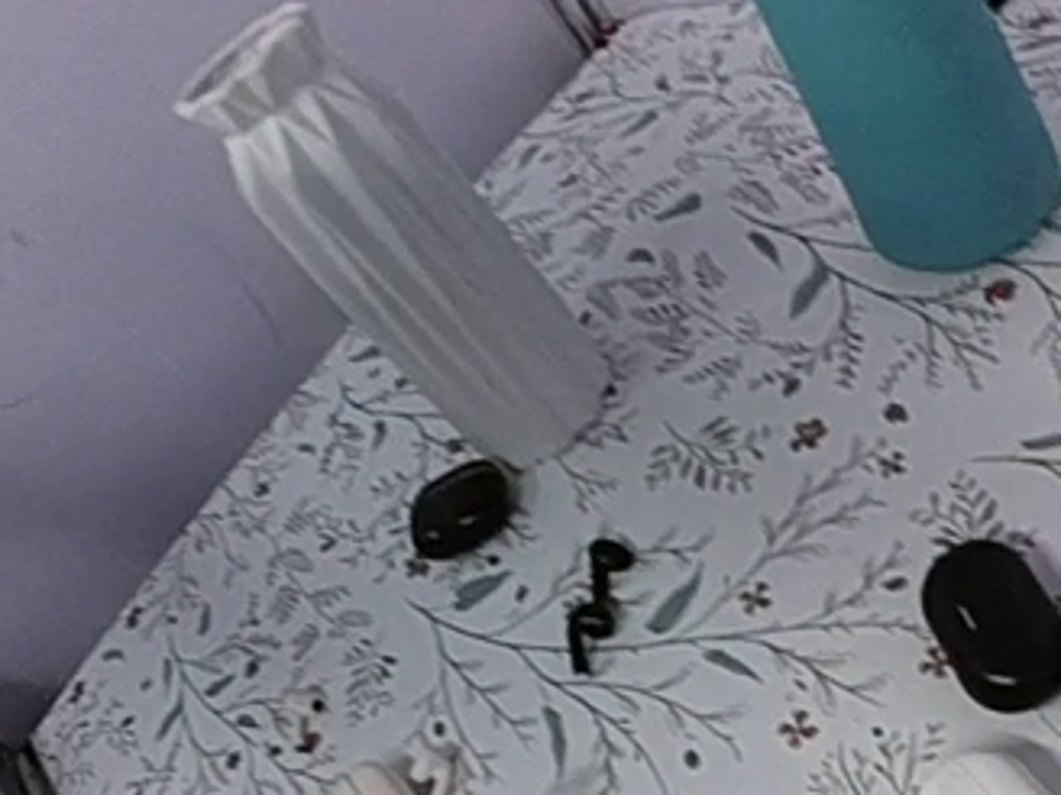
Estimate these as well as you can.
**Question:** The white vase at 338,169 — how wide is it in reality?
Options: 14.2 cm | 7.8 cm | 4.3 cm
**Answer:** 7.8 cm

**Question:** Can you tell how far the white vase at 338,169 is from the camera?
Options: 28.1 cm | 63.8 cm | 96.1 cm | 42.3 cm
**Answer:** 42.3 cm

